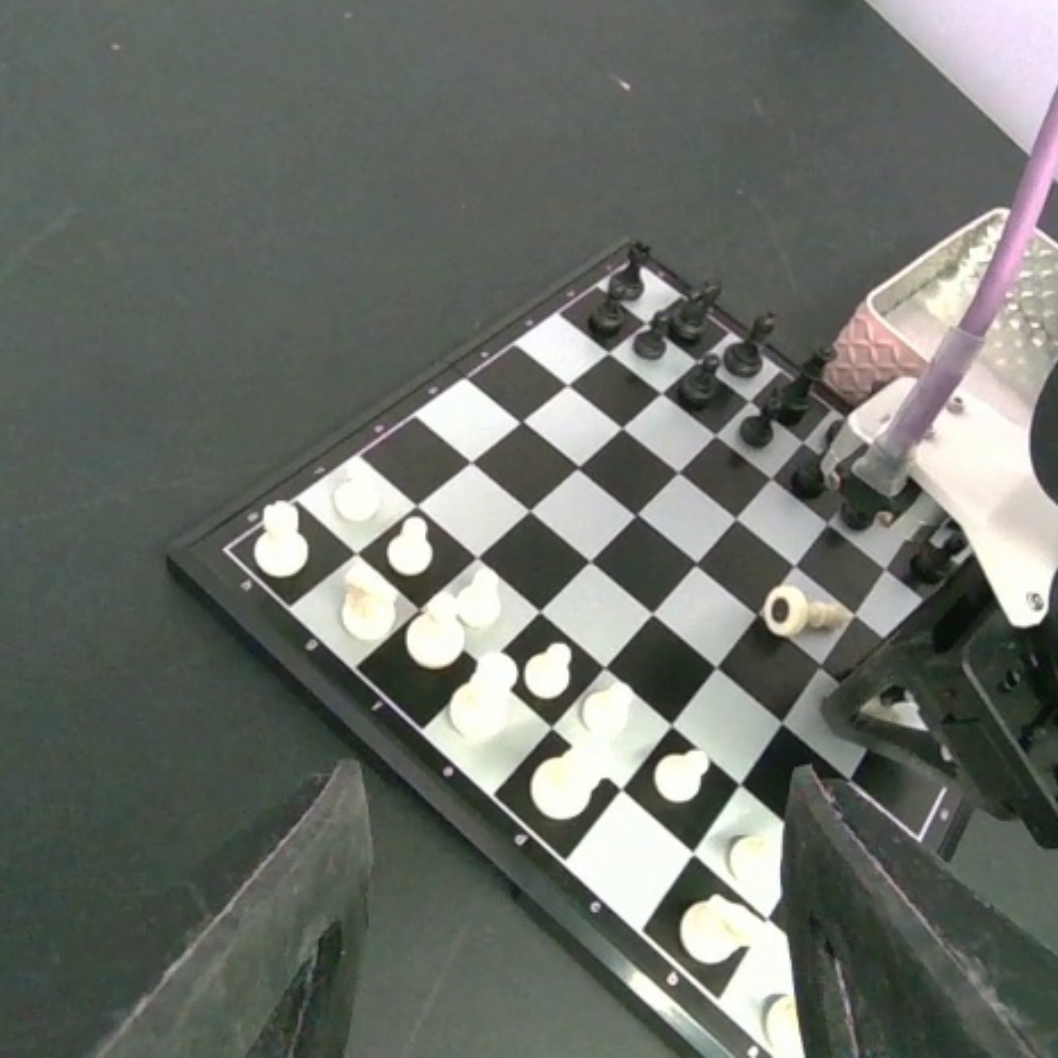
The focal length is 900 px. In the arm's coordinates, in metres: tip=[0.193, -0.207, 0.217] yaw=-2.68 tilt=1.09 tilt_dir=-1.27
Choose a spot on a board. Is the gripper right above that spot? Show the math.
Board: pixel (640, 533)
Going straight down, the gripper lands at: (376, 1029)
Error right in the picture ≈ 0.080 m
Error up in the picture ≈ 0.178 m
Picture right, in the arm's axes = (cos(yaw), sin(yaw)) = (cos(-2.68), sin(-2.68)) = (-0.895, -0.445)
Picture up, in the arm's axes = (-sin(yaw), cos(yaw)) = (0.445, -0.895)
Move = error right × picture right + error up × picture up = 0.080 × (-0.895, -0.445) + 0.178 × (0.445, -0.895) = (0.008, -0.195) m
Target = tip + move = (0.193, -0.207) + (0.008, -0.195) = (0.201, -0.402) m
Distance to move = √(0.008² + (-0.195)²) = 0.195 m
Lined up (within 0.02 m)? 0.195 ≥ 0.02, so no
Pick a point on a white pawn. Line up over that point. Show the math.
White pawn: pixel (280, 551)
Going straight down, the gripper lands at: (376, 1029)
Error right in the picture ≈ -0.054 m
Error up in the picture ≈ 0.140 m
Picture right, in the arm's axes = (cos(yaw), sin(yaw)) = (cos(-2.68), sin(-2.68)) = (-0.895, -0.445)
Picture up, in the arm's axes = (-sin(yaw), cos(yaw)) = (0.445, -0.895)
Move = error right × picture right + error up × picture up = -0.054 × (-0.895, -0.445) + 0.140 × (0.445, -0.895) = (0.111, -0.101) m
Target = tip + move = (0.193, -0.207) + (0.111, -0.101) = (0.304, -0.308) m
Distance to move = √(0.111² + (-0.101)²) = 0.150 m
Lined up before moving (within 0.02 m)? 0.150 ≥ 0.02, so no
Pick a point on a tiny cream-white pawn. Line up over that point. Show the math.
Tiny cream-white pawn: pixel (437, 635)
Going straight down, the gripper lands at: (376, 1029)
Error right in the picture ≈ 0.002 m
Error up in the picture ≈ 0.116 m
Picture right, in the arm's axes = (cos(yaw), sin(yaw)) = (cos(-2.68), sin(-2.68)) = (-0.895, -0.445)
Picture up, in the arm's axes = (-sin(yaw), cos(yaw)) = (0.445, -0.895)
Move = error right × picture right + error up × picture up = 0.002 × (-0.895, -0.445) + 0.116 × (0.445, -0.895) = (0.050, -0.105) m
Target = tip + move = (0.193, -0.207) + (0.050, -0.105) = (0.243, -0.312) m
Distance to move = √(0.050² + (-0.105)²) = 0.116 m
Lined up before moving (within 0.02 m)? 0.116 ≥ 0.02, so no
